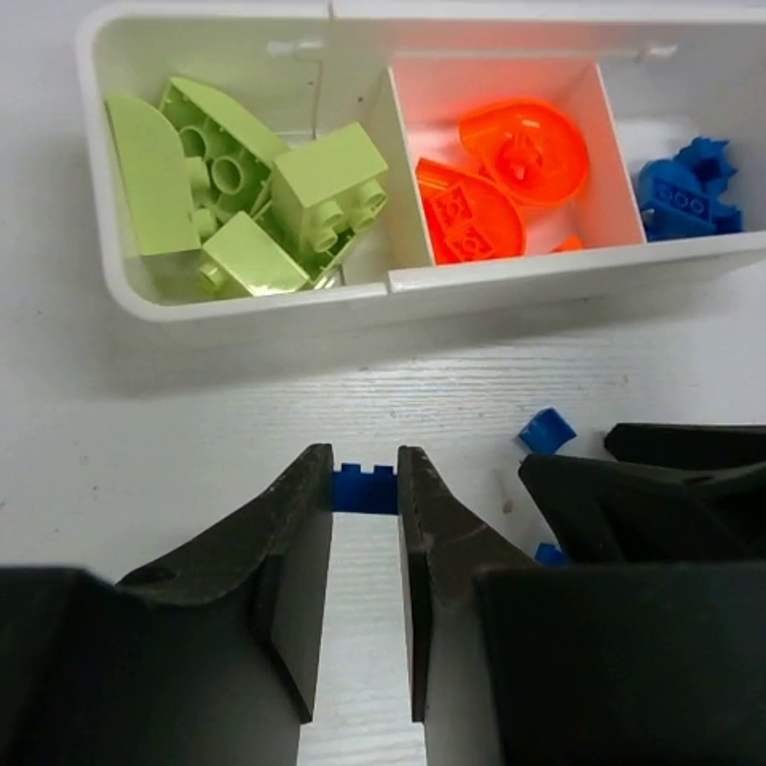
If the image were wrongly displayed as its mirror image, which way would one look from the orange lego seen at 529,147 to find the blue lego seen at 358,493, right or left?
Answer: right
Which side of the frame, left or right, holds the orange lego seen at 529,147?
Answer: right
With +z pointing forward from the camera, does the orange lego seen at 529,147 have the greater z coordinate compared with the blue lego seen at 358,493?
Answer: yes
